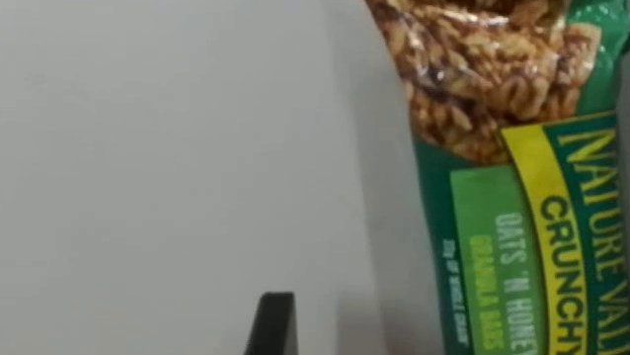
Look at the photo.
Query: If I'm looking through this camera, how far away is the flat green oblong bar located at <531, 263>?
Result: The depth is 14.3 centimeters.
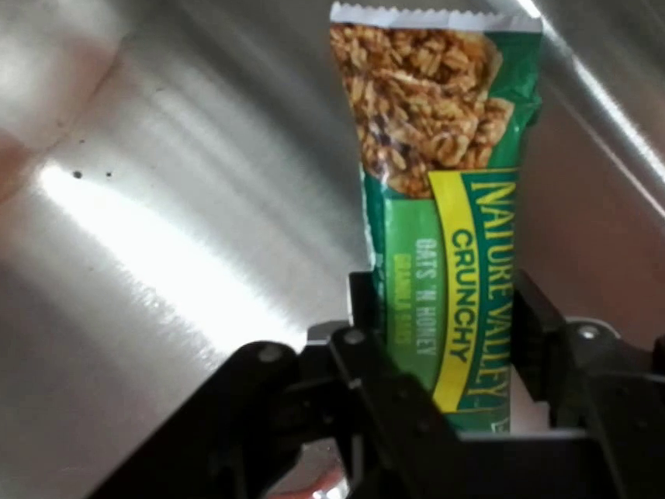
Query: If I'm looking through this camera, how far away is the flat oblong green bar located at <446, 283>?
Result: The depth is 14.2 centimeters.
